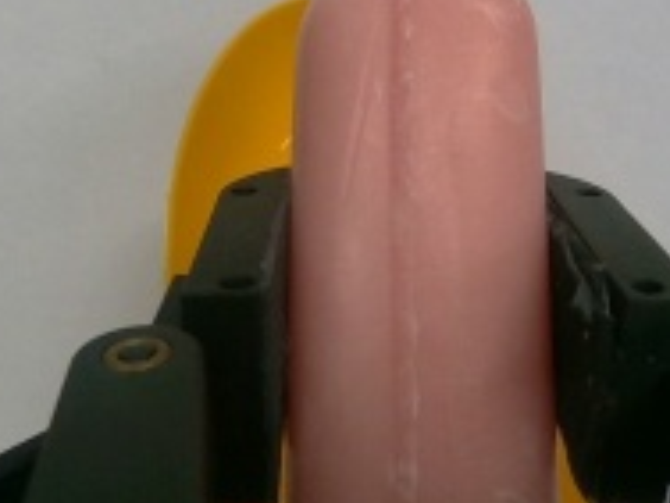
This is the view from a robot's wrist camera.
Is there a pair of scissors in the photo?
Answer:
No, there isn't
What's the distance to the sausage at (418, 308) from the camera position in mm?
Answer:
87
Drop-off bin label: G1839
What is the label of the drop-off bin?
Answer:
G1839
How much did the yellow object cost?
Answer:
The photo doesn't show what the yellow object cost, so I can't tell.
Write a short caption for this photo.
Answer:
Gripper holding a pink, sausage-like object
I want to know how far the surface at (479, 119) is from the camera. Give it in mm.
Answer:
92
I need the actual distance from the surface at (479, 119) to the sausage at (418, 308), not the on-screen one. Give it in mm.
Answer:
24
